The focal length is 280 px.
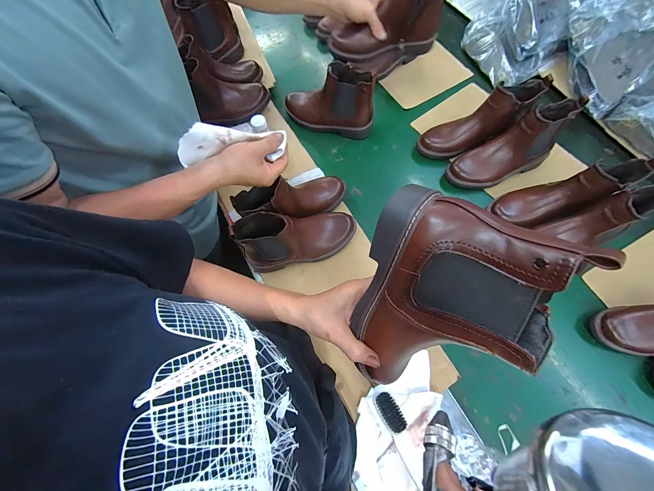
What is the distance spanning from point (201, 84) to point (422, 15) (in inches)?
20.03

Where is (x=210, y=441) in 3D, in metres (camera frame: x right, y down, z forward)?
(-0.079, 0.133, 0.188)

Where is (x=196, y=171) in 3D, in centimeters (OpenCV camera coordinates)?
(-19.2, -10.8, 40.6)

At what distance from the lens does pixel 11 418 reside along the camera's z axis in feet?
0.44

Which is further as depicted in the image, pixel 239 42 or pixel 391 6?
pixel 239 42

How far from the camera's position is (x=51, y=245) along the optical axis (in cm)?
19.0

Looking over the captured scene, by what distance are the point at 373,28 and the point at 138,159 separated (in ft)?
1.79

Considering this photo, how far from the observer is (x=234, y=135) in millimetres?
422

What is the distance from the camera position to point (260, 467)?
19.6 cm

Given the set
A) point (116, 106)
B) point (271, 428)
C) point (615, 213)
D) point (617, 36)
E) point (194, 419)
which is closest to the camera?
point (194, 419)

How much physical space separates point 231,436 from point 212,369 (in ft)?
0.16

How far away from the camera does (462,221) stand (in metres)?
0.24

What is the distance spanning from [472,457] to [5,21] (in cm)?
80.2

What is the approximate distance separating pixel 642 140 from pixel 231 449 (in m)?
1.01

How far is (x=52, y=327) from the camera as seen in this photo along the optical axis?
16.5 centimetres

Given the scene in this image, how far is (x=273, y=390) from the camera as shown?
24.5cm

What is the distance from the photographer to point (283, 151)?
447 millimetres

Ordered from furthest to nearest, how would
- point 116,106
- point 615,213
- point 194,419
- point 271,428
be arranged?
point 615,213 → point 116,106 → point 271,428 → point 194,419

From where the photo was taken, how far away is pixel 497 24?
0.78m

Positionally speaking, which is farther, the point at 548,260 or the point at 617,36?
the point at 617,36

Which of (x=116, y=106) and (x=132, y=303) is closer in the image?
(x=132, y=303)

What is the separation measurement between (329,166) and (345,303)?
500 millimetres

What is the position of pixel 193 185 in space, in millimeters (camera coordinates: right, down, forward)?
(-193, -87, 398)
